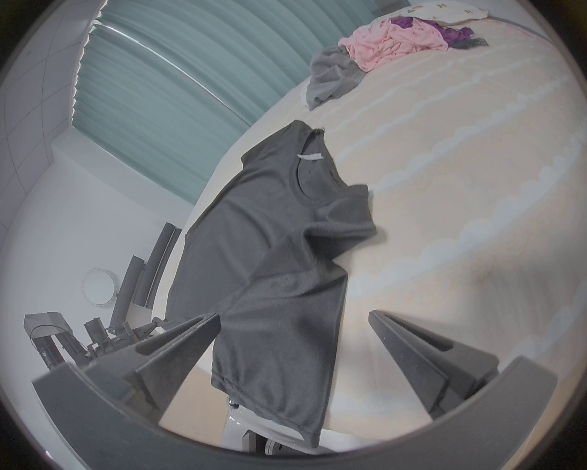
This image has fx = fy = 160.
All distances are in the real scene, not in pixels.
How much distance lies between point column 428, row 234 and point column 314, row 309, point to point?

Around 96 millimetres

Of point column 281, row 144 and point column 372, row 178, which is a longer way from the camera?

Point column 281, row 144

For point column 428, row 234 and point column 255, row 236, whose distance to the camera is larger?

Point column 255, row 236

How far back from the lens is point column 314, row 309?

Around 114 millimetres

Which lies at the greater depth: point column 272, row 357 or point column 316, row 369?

Point column 272, row 357

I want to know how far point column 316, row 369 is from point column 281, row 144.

Around 363 millimetres

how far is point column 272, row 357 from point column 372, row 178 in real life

Around 183 millimetres

